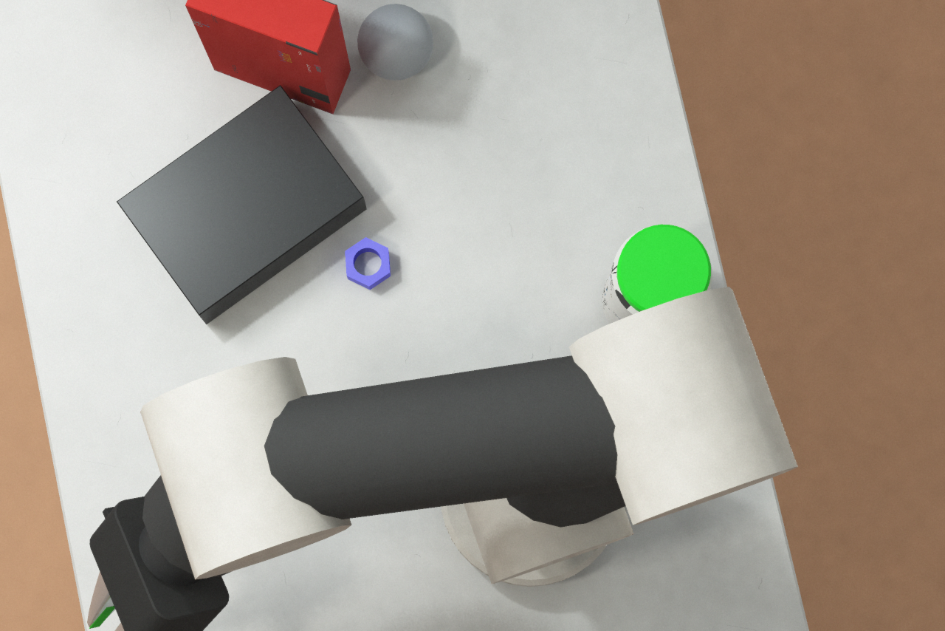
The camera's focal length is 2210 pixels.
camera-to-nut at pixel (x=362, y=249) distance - 164 cm
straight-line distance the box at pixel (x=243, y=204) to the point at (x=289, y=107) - 8 cm
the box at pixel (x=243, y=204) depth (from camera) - 161 cm
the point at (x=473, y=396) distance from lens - 128 cm
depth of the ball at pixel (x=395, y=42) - 162 cm
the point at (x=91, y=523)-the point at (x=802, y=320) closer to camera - the point at (x=91, y=523)
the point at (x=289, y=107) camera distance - 162 cm
